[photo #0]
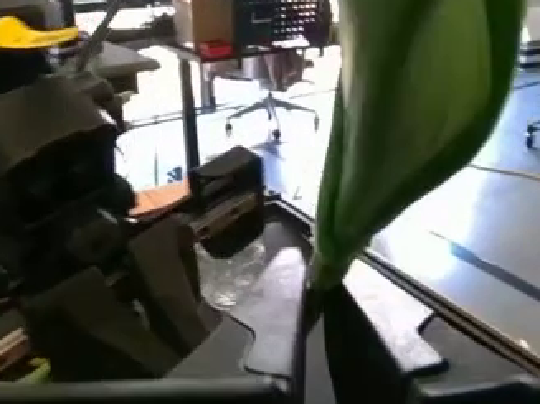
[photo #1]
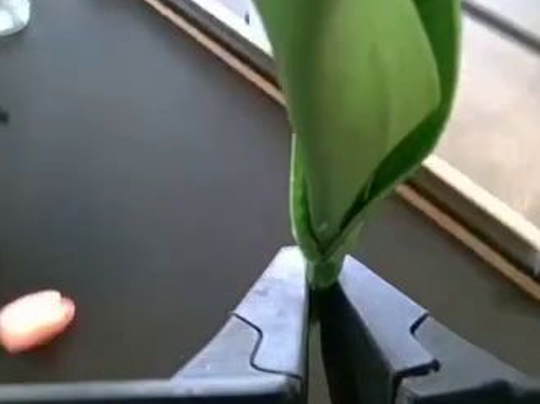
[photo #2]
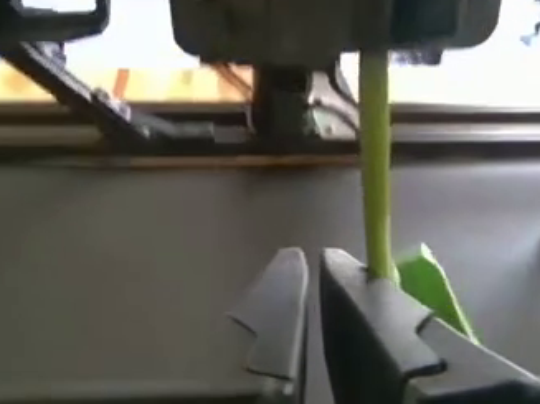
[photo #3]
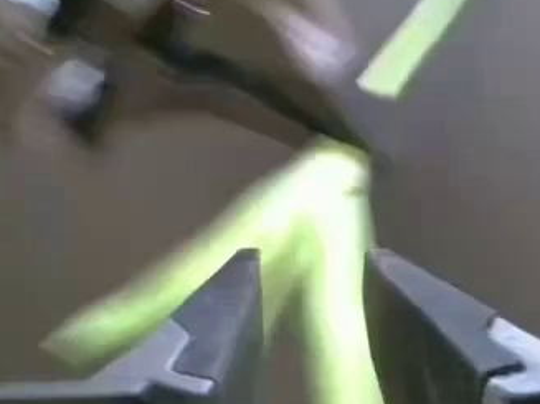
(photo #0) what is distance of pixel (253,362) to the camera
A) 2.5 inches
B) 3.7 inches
A
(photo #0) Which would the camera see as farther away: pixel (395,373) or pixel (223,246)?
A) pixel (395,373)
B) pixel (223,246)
B
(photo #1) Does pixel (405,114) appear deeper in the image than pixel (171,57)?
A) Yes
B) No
B
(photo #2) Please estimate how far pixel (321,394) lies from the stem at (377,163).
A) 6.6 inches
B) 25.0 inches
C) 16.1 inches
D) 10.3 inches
D
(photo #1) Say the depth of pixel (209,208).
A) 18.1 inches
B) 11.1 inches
A
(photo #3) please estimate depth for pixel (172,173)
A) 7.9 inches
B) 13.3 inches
B
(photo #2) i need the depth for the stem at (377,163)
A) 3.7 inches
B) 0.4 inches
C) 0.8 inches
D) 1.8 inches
A
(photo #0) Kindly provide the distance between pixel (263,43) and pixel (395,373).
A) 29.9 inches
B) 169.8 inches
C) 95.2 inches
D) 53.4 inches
C
